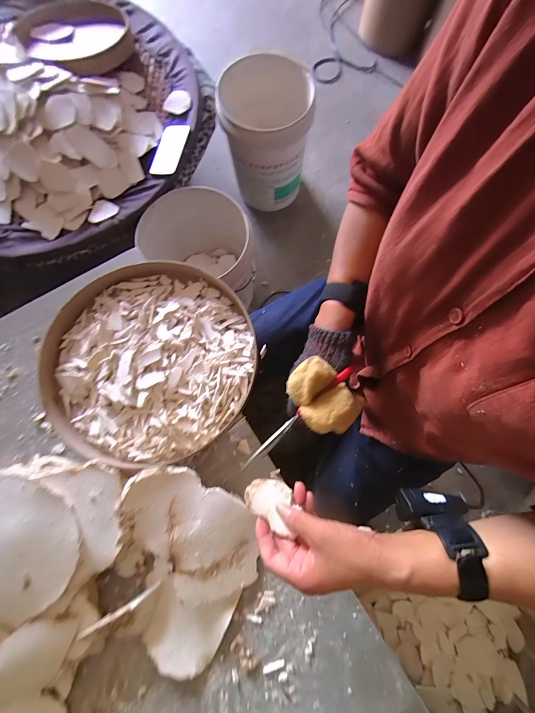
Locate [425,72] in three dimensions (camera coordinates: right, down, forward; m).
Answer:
(0.128, -0.229, 0.214)

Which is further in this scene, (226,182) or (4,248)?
(226,182)

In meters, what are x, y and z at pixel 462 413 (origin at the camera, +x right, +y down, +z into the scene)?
(0.170, 0.049, 0.236)

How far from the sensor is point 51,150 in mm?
651

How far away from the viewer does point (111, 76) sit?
702mm

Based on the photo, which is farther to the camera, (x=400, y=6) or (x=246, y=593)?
(x=400, y=6)

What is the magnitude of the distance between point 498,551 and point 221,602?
1.063ft

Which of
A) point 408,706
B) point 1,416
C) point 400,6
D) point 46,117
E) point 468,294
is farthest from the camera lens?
point 400,6

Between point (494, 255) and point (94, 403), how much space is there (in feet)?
1.61

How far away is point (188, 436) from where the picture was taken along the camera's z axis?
40.2cm

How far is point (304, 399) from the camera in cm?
31.6

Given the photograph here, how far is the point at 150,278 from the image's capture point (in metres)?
0.47

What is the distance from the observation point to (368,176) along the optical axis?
0.30m

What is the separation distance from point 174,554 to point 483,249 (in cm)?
45.4

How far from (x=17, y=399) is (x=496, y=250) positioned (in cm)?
61.0

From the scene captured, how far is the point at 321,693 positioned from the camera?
1.174 ft

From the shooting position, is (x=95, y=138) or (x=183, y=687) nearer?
(x=183, y=687)

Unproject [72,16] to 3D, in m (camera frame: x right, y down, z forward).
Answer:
(-0.477, -0.840, 0.689)

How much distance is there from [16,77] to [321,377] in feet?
3.21

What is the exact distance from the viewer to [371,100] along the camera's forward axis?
3.466 ft

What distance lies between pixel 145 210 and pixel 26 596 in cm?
74.3

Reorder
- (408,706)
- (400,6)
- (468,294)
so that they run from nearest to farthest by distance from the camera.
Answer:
(468,294)
(408,706)
(400,6)

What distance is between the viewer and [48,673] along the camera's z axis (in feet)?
1.12
